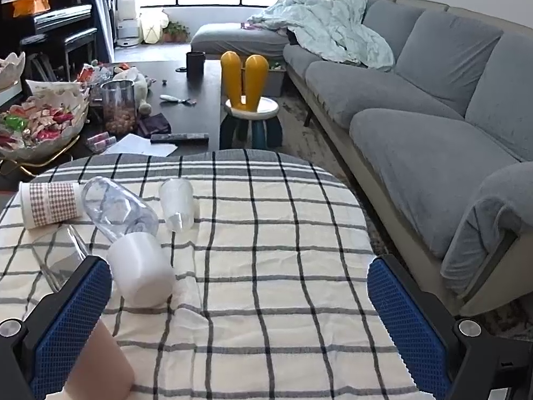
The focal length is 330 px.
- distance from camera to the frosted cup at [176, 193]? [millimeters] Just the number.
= 467
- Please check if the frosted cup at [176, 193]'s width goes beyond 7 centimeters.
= no
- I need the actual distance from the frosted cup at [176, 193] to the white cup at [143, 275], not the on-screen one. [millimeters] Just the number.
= 161
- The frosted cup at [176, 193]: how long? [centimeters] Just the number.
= 7.8
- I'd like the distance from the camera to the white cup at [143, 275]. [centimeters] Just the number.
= 32.6
